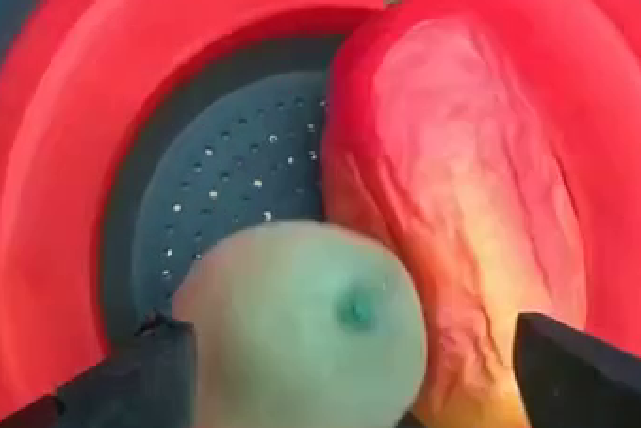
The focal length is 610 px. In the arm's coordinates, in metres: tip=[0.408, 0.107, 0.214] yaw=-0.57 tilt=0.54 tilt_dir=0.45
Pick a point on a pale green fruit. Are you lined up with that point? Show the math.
Pale green fruit: at (302, 336)
Spot straight below the gripper: (328, 330)
Error right in the picture ≈ -0.005 m
Error up in the picture ≈ -0.001 m
Picture right, in the arm's axes = (cos(yaw), sin(yaw)) = (cos(-0.57), sin(-0.57)) = (0.842, -0.540)
Picture up, in the arm's axes = (-sin(yaw), cos(yaw)) = (0.540, 0.842)
Move = error right × picture right + error up × picture up = -0.005 × (0.842, -0.540) + (-0.001) × (0.540, 0.842) = (-0.005, 0.002) m
Goal = tip + move = (0.408, 0.107) + (-0.005, 0.002) = (0.403, 0.109) m
Distance to move = √((-0.005)² + 0.002²) = 0.005 m
Lined up (within 0.02 m)? 0.005 < 0.02, so yes
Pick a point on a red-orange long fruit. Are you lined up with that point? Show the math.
Red-orange long fruit: at (462, 206)
Spot straight below the gripper: (328, 330)
Error right in the picture ≈ 0.035 m
Error up in the picture ≈ 0.027 m
Picture right, in the arm's axes = (cos(yaw), sin(yaw)) = (cos(-0.57), sin(-0.57)) = (0.842, -0.540)
Picture up, in the arm's axes = (-sin(yaw), cos(yaw)) = (0.540, 0.842)
Move = error right × picture right + error up × picture up = 0.035 × (0.842, -0.540) + 0.027 × (0.540, 0.842) = (0.044, 0.004) m
Goal = tip + move = (0.408, 0.107) + (0.044, 0.004) = (0.452, 0.111) m
Distance to move = √(0.044² + 0.004²) = 0.044 m
Lined up (within 0.02 m)? 0.044 ≥ 0.02, so no
